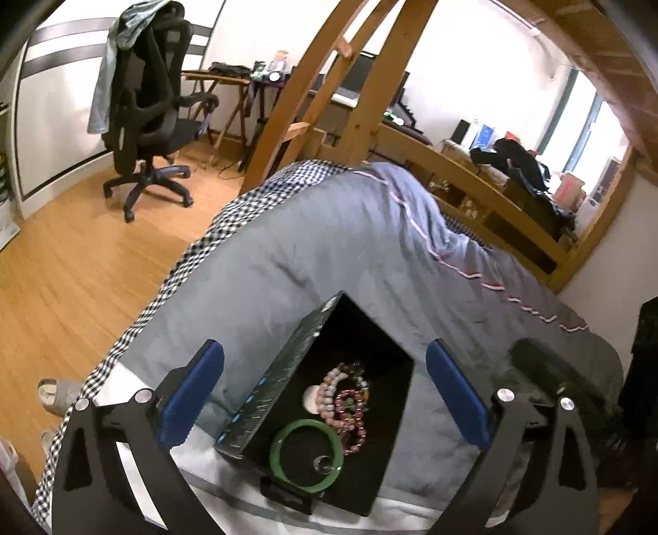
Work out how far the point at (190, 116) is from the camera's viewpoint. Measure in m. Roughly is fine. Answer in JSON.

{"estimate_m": 1.79}

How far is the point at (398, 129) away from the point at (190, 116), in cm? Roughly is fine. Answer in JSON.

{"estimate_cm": 189}

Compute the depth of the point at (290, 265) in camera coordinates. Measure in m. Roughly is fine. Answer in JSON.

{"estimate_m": 0.30}

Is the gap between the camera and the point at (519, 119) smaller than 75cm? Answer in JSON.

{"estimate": false}

